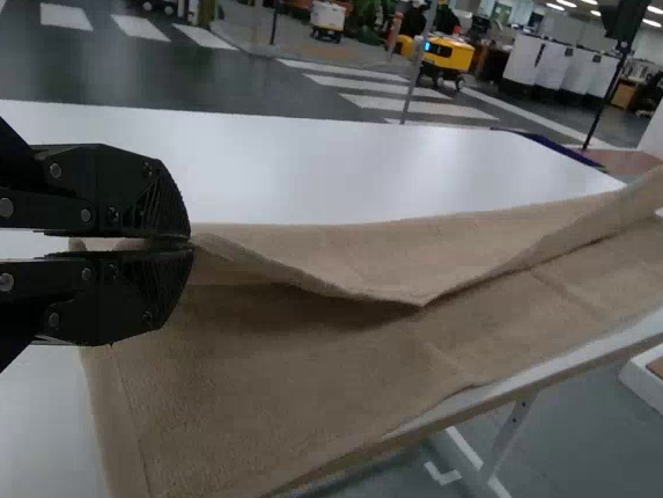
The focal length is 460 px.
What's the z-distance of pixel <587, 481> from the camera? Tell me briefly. Approximately 121.9 cm.
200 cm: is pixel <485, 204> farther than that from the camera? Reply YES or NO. NO
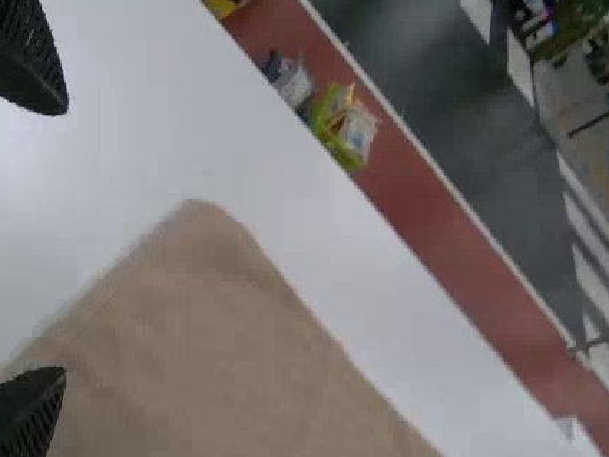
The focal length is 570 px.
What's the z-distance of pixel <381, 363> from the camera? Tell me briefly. Approximately 55.3 cm.
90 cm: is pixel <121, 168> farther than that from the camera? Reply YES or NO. NO
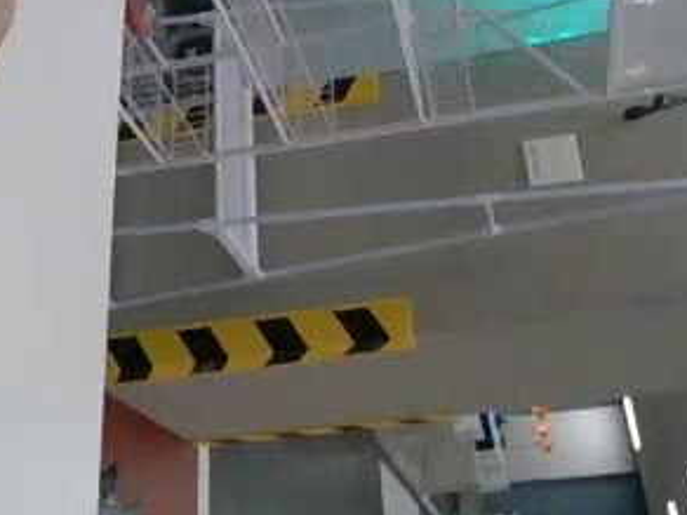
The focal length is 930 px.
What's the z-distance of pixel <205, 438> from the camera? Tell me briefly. Approximately 282.1 cm.
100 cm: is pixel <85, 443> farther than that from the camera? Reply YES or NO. NO
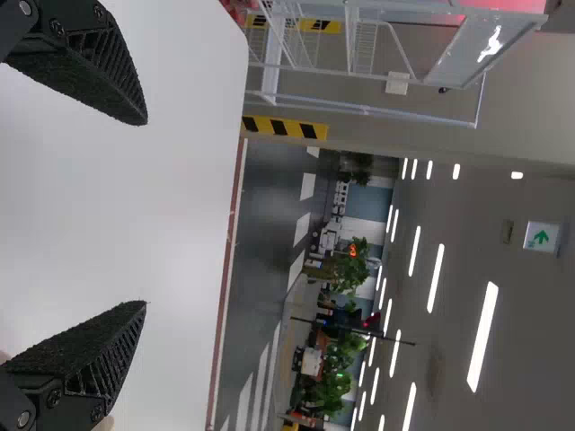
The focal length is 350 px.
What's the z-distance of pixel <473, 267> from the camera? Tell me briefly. Approximately 463.2 cm.
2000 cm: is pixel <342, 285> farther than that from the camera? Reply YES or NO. NO
